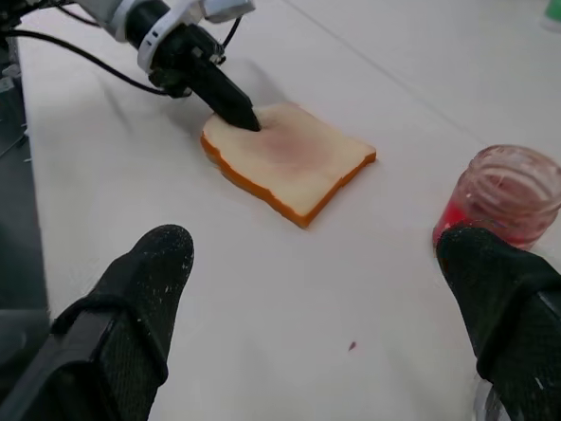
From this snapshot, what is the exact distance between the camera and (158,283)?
80 mm

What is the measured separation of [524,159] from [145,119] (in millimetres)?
323

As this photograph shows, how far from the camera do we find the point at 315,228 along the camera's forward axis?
0.930 ft

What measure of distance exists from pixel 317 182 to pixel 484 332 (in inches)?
9.01

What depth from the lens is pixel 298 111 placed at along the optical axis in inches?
14.35

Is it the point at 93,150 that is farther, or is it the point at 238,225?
the point at 93,150

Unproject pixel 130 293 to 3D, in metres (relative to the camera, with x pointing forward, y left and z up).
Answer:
(0.068, 0.027, -0.015)

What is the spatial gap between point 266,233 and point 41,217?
181 millimetres

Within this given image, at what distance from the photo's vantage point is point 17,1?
0.303 m

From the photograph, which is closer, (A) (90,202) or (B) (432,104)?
(A) (90,202)

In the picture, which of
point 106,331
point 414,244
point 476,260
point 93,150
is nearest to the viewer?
point 106,331

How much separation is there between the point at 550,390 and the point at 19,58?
581mm

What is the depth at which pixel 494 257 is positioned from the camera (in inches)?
3.15

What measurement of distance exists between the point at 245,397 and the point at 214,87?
24.2 centimetres

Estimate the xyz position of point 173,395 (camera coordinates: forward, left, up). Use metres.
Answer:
(0.209, 0.060, -0.105)

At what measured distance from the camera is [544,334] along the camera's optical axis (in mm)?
63

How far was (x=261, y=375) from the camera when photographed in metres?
0.218

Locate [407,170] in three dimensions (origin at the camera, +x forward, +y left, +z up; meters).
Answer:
(0.331, -0.111, 0.035)

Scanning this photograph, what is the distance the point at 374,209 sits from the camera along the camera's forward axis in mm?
300

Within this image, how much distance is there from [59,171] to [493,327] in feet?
1.149

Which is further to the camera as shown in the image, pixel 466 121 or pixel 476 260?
pixel 466 121

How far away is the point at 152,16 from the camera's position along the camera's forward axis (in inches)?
12.24

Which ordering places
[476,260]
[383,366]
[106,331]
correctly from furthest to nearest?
[383,366], [476,260], [106,331]
